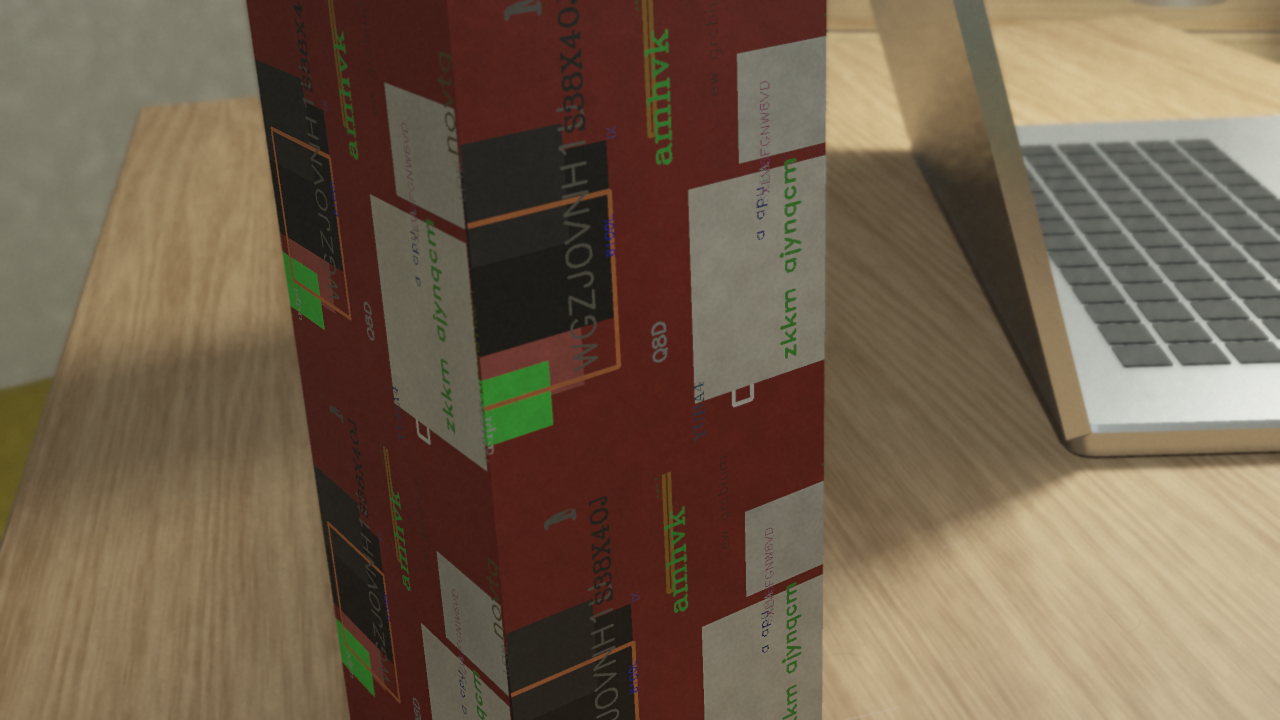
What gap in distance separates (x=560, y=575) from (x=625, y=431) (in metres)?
0.025

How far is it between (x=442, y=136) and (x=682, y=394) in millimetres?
61

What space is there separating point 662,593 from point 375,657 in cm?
7.1

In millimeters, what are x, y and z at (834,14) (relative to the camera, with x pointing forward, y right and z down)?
(1406, 180, -319)

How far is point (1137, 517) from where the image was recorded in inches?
17.22

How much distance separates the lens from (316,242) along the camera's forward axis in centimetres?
26.5

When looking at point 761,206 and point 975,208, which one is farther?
point 975,208

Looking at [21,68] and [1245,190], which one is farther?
[21,68]

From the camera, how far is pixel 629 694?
0.261m

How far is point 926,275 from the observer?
2.041ft

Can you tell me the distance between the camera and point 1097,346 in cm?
52.0

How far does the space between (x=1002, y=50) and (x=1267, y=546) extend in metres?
0.627

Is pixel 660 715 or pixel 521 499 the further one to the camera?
pixel 660 715

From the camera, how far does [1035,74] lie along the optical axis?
36.48 inches

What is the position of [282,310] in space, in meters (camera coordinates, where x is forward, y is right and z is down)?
(0.617, -0.145, -0.020)

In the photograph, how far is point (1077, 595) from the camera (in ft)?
1.318

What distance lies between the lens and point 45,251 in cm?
273.0
